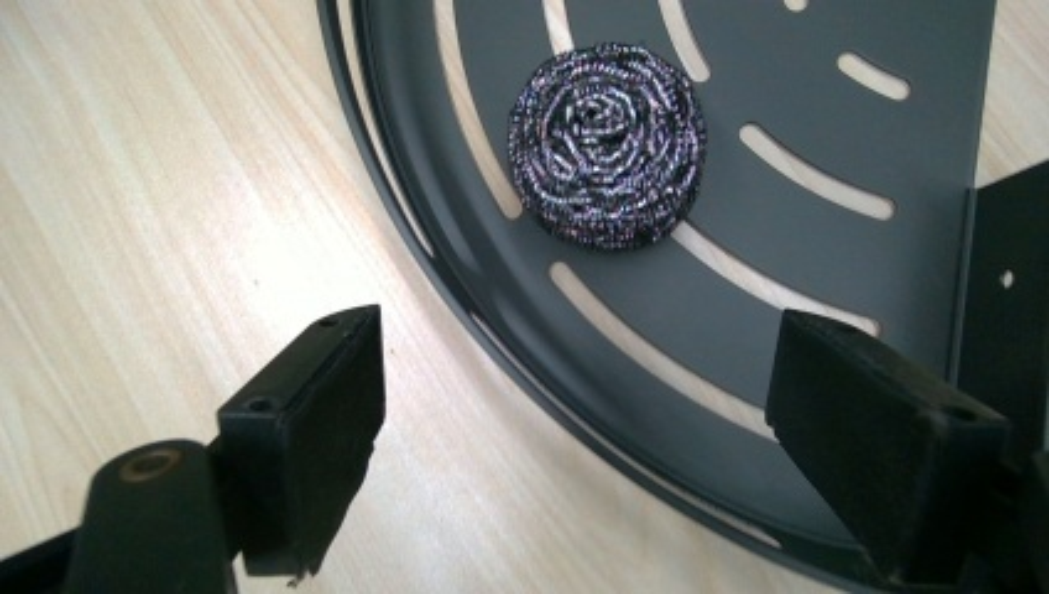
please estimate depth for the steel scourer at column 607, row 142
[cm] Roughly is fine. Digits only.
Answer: 15
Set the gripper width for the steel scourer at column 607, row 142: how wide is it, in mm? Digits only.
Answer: 55
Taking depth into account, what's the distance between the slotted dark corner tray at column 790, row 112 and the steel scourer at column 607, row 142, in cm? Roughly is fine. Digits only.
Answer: 8
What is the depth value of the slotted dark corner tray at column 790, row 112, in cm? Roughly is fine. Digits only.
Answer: 18
